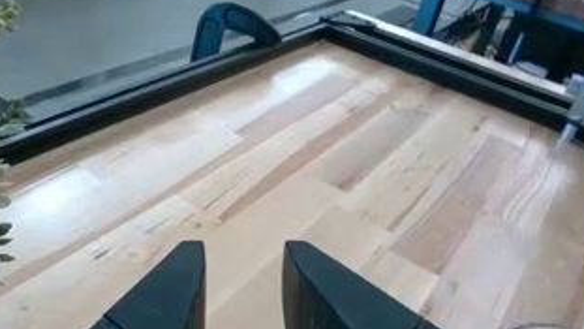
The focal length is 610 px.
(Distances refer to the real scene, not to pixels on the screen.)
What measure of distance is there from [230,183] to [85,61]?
2378 mm

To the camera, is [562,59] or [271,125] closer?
[271,125]

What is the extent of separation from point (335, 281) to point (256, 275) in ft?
0.970

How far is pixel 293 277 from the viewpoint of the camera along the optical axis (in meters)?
0.095

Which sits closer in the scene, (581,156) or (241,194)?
(241,194)

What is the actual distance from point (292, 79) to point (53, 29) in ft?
8.312

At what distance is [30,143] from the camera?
422mm

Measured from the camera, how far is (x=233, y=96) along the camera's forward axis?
0.599 meters

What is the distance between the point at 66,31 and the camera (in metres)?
2.861

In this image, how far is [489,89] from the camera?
0.766 meters

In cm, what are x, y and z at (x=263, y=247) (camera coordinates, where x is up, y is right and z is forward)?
(-5.5, -2.0, 40.7)

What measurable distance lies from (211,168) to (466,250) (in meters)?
0.198

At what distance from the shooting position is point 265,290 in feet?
1.216

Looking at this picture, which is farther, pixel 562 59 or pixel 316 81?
pixel 562 59

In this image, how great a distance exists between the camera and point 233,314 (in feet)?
1.134

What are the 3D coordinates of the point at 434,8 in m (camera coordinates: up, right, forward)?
(0.456, 0.406, 1.864)

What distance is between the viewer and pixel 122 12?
10.652ft

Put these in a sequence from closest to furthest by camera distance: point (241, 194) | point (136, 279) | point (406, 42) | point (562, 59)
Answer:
point (136, 279) → point (241, 194) → point (406, 42) → point (562, 59)

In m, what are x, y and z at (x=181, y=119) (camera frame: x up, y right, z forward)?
(0.040, -0.098, 0.528)

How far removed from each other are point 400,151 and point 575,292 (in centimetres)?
19.1

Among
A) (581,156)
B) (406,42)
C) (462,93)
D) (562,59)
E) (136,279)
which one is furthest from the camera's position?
(562,59)

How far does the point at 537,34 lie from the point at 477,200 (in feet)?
5.129

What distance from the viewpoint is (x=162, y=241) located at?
1.257ft
